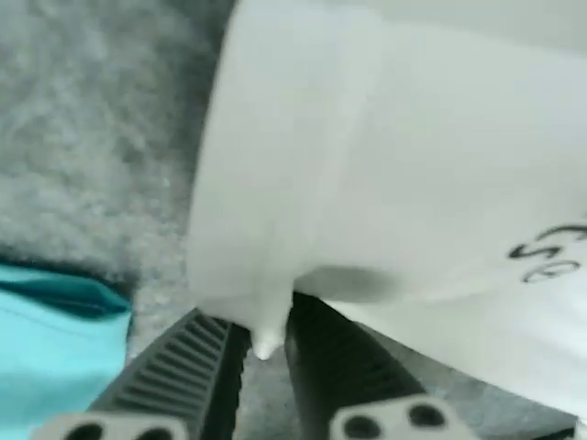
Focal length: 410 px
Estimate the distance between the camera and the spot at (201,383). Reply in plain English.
The depth is 8.6 cm.
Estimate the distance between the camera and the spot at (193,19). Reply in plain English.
The depth is 6.2 cm.
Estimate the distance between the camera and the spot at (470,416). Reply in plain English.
The depth is 20.2 cm.
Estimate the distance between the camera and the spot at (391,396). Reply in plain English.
The depth is 8.4 cm.
